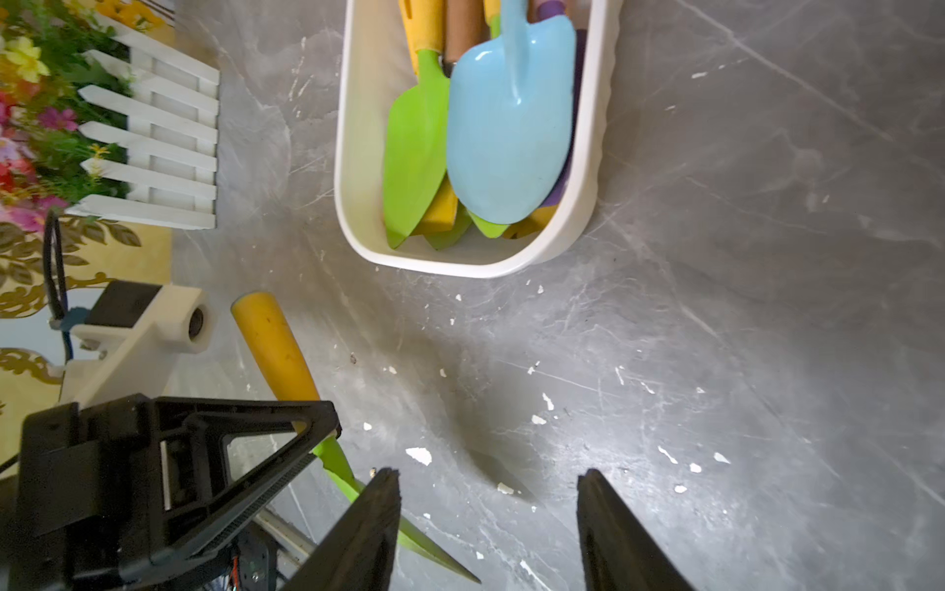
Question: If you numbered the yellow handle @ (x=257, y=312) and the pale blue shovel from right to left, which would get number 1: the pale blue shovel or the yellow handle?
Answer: The pale blue shovel

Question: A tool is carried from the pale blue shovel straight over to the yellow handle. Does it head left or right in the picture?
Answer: Left

